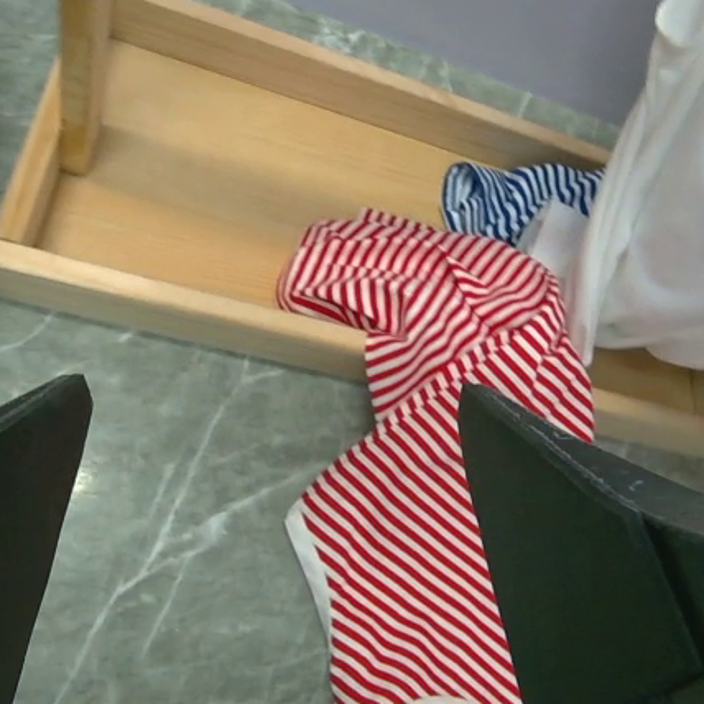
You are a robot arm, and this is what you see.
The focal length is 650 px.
what depth is the white fabric at pixel x=701, y=265 at
[A] 242 mm
[B] 345 mm
Answer:
B
Hey, is the striped cloth at pixel x=456, y=310 within 160 mm of your fingertips right now?
[A] Yes
[B] No
Answer:
B
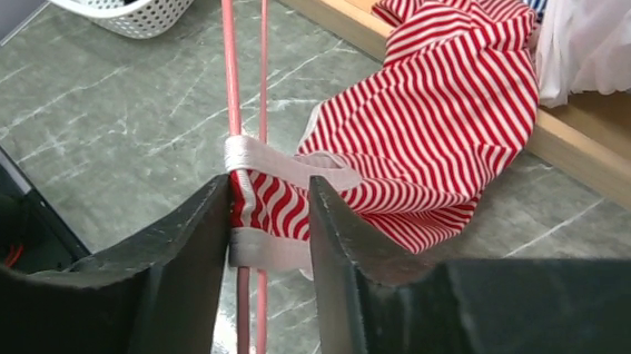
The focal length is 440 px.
what depth is the white fabric at pixel x=584, y=33 at
[A] 35 mm
[B] 326 mm
[C] 73 mm
[D] 154 mm
Answer:
B
Hey, is the striped fabric at pixel x=432, y=127 within 160 mm of your fingertips right now?
[A] No
[B] Yes
Answer:
A
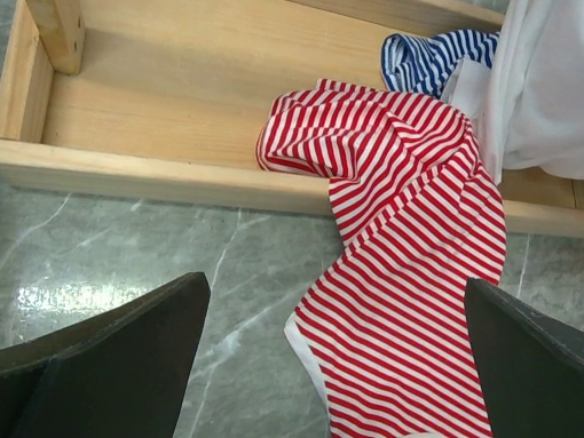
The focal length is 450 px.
what depth is the striped cloth at pixel x=417, y=206 at
[A] 353 mm
[B] 1380 mm
[C] 556 mm
[D] 876 mm
Answer:
A
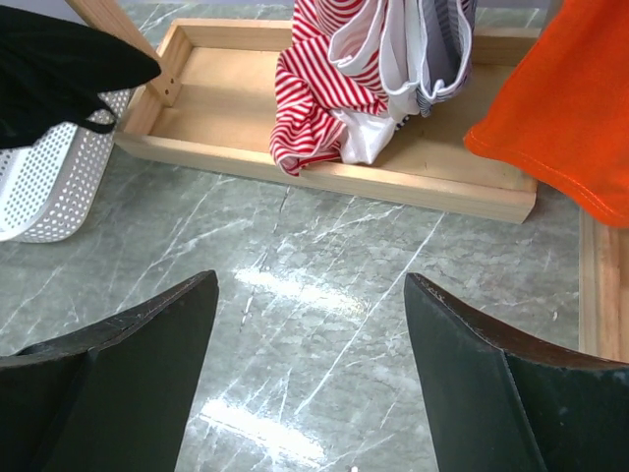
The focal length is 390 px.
what depth is the orange garment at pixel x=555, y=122 at
[A] 266 mm
[B] 628 mm
[C] 408 mm
Answer:
A
